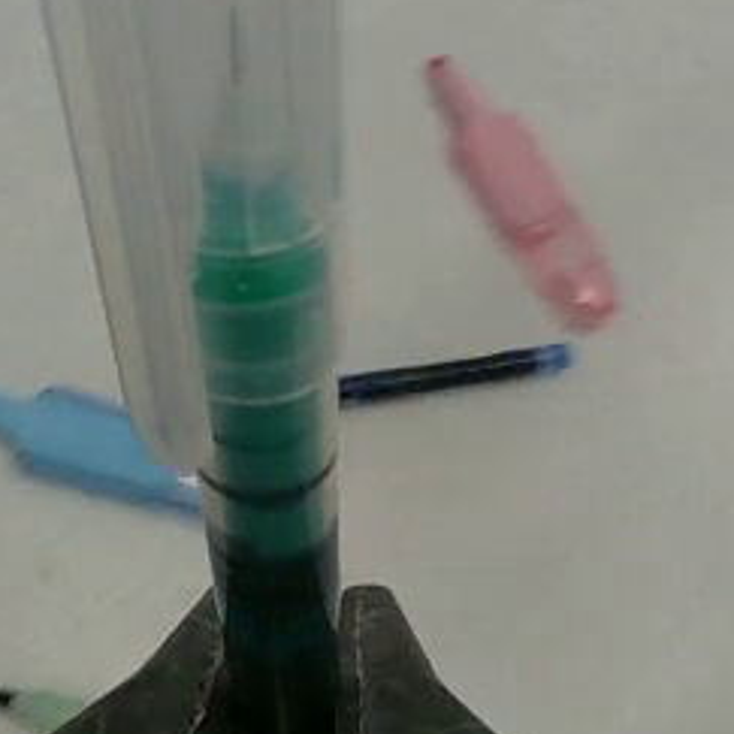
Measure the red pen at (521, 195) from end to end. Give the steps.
Actual span ≈ 11.6 cm
Edge pixels: (435, 57), (600, 321)
Span in the image = √((600 - 435)² + (321 - 57)²) = 311 px
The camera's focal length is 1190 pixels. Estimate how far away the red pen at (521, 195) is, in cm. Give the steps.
Distance from the camera = focal length · actual span / span in the image = 1190 · 11.6 / 311 = 44.4 cm
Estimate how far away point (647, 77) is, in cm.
46.7
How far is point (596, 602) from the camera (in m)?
0.390
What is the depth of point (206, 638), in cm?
11.9
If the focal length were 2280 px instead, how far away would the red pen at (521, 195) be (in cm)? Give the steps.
Distance from the camera = focal length · actual span / span in the image = 2280 · 11.6 / 311 = 85.0 cm
